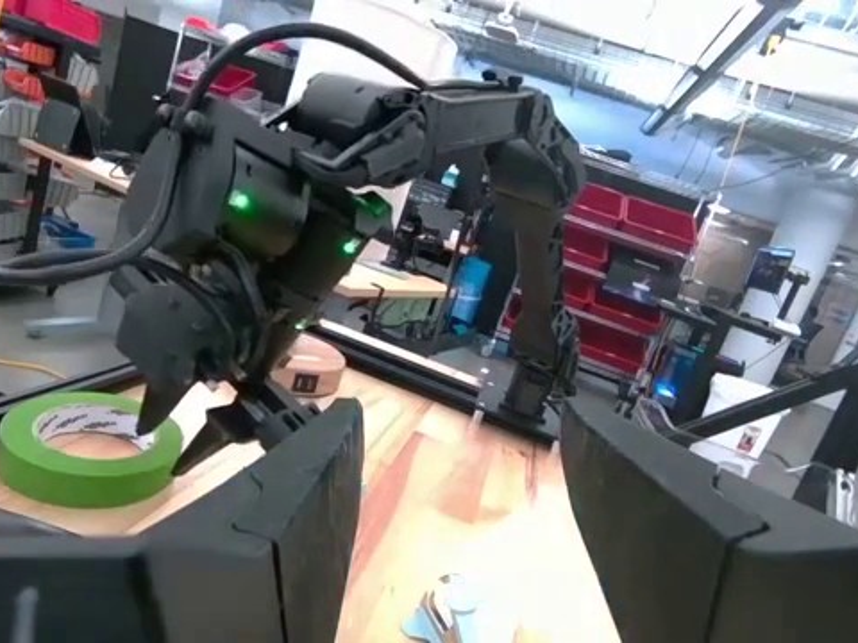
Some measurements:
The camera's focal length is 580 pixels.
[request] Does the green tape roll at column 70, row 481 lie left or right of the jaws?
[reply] left
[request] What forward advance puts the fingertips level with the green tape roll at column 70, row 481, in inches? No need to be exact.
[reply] 8
